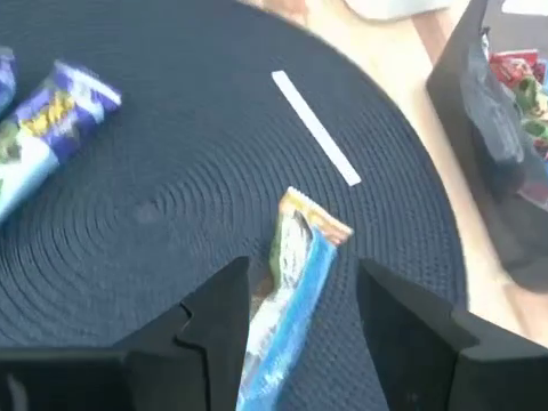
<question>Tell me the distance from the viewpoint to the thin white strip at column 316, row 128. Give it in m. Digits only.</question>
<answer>0.248</answer>
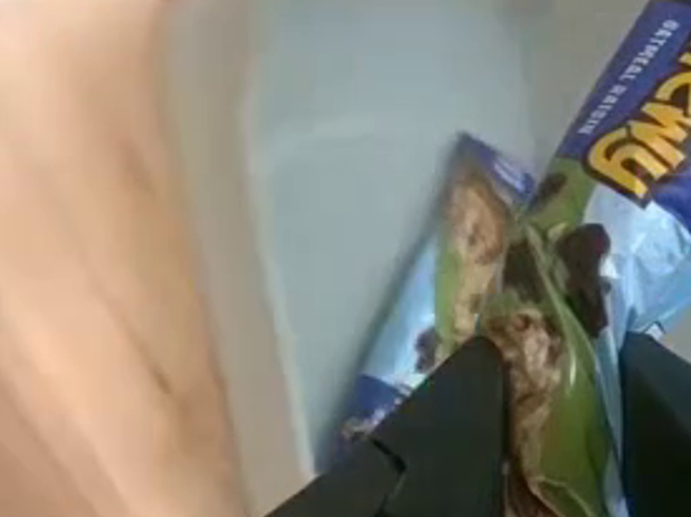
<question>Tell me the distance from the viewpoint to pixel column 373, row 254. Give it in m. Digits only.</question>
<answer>0.253</answer>
